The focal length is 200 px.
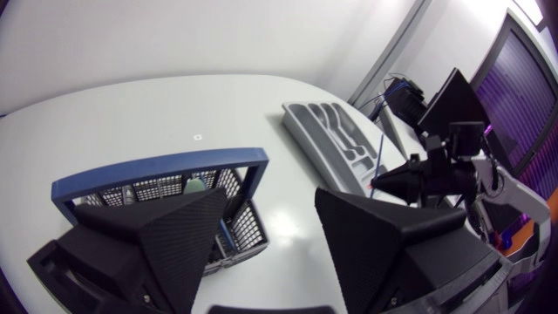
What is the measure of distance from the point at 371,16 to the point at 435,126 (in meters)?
0.762

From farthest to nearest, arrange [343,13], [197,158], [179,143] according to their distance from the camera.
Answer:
[343,13] > [179,143] > [197,158]

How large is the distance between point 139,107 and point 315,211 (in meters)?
0.496

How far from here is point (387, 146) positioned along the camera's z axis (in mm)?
779

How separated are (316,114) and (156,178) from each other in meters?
0.576

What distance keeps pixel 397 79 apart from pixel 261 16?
110.6cm

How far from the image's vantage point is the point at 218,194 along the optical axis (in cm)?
9.3

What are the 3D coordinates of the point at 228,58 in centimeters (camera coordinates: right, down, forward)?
(-14.5, -29.0, 63.3)

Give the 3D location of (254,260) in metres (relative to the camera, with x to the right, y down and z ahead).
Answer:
(-0.029, 0.205, 0.299)

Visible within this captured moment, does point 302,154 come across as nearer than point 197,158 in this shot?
No

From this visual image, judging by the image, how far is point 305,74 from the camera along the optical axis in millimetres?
919

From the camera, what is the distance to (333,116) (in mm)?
661

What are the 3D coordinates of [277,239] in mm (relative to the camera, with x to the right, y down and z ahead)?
(13, 184, 343)

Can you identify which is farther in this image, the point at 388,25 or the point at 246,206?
the point at 388,25

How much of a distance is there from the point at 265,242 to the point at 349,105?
83.1cm

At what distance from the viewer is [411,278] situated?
30mm

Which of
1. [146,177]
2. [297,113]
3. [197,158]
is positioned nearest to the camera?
[146,177]

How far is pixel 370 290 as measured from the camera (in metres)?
0.046

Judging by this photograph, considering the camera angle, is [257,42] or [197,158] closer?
[197,158]

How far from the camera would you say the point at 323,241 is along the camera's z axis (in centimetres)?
37.1

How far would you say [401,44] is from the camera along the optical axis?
0.652 meters

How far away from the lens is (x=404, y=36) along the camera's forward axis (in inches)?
24.37

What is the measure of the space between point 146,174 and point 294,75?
0.857 m
